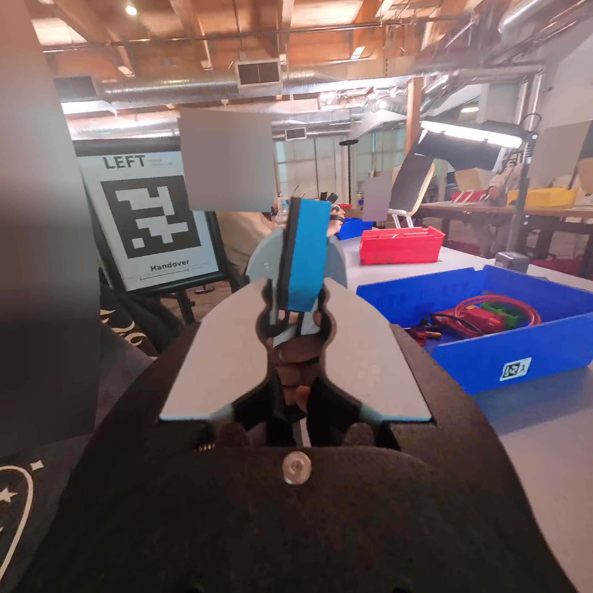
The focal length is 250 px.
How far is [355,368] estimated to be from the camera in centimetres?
7.6

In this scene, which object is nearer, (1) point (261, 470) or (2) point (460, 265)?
(1) point (261, 470)

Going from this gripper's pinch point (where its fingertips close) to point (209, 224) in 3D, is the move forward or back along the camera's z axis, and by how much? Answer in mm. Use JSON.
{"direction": "forward", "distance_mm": 430}

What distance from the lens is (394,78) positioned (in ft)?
13.573

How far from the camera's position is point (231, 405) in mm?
65

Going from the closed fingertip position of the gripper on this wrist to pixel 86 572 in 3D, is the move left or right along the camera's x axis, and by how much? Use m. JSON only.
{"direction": "left", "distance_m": 0.032}

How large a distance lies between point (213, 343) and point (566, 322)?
41.4 cm

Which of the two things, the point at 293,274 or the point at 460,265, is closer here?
the point at 293,274

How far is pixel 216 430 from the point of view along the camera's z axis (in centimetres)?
6.3

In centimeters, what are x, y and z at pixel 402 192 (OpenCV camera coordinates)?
(53.3, -52.3, 125.1)

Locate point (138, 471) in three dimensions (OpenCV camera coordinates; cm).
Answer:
(-3.3, 3.7, 5.2)

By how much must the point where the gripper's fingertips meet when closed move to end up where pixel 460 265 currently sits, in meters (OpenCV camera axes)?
(0.577, -0.101, 0.728)

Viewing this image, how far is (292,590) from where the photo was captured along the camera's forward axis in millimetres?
36

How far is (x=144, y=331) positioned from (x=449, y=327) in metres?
0.518

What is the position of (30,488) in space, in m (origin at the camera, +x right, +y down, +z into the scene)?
(-0.181, 0.131, 0.169)

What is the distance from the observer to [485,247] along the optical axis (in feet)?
8.580

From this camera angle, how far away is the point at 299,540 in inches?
1.61

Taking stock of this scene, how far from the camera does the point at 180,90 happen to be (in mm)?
3859

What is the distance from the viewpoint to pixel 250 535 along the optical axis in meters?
0.041

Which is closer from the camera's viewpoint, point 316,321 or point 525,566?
point 525,566

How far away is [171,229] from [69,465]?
0.462 metres

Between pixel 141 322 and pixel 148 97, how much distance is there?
17.045ft

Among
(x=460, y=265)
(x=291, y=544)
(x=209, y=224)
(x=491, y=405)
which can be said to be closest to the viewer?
(x=291, y=544)

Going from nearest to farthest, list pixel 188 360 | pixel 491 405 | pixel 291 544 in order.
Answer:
pixel 291 544 → pixel 188 360 → pixel 491 405

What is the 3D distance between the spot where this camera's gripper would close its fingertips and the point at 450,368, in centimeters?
25.8

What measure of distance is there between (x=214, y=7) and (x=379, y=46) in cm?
266.3

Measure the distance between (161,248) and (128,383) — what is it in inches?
14.59
